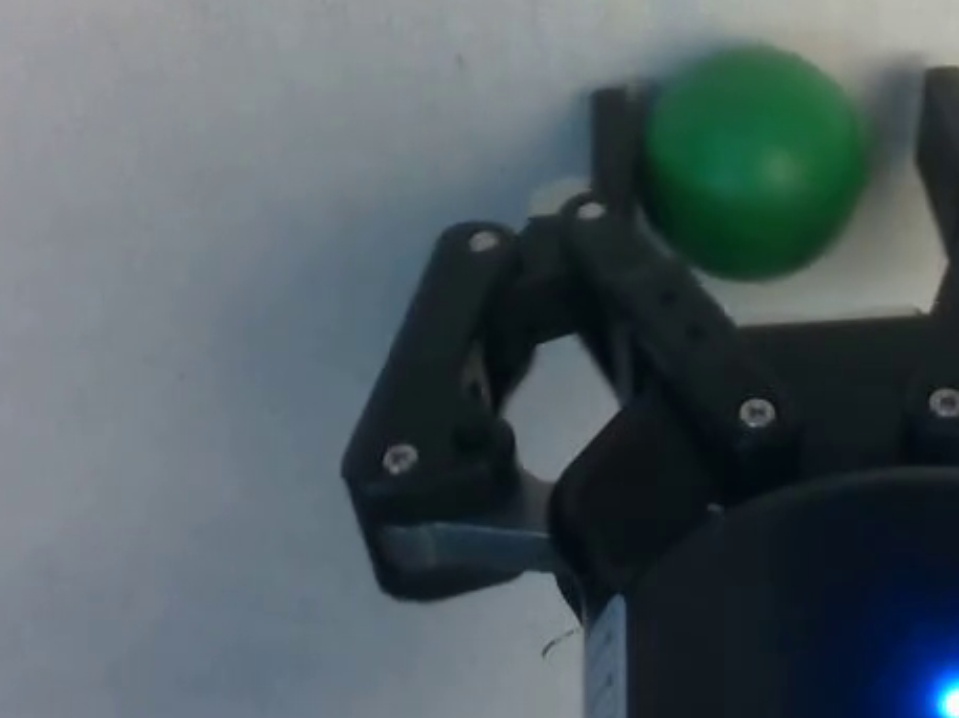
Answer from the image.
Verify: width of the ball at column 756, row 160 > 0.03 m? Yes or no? yes
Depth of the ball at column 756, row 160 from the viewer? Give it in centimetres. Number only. 22.8
